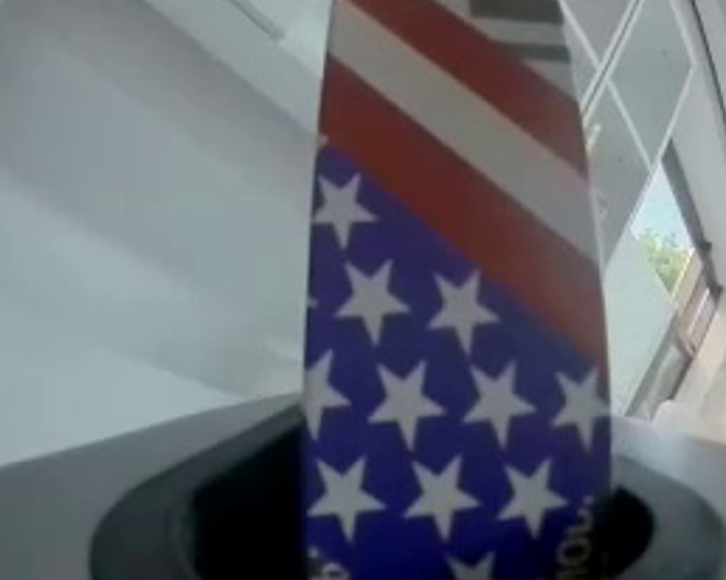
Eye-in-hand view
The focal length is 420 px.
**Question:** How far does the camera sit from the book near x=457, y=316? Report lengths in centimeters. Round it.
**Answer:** 7 cm

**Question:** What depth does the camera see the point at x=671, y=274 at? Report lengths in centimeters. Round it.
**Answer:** 275 cm

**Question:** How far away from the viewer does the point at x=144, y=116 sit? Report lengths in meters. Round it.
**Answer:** 0.52 m

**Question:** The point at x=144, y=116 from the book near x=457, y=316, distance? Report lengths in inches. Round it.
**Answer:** 23 in

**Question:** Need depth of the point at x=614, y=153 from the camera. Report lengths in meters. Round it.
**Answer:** 0.72 m

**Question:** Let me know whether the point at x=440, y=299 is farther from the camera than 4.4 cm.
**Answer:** yes

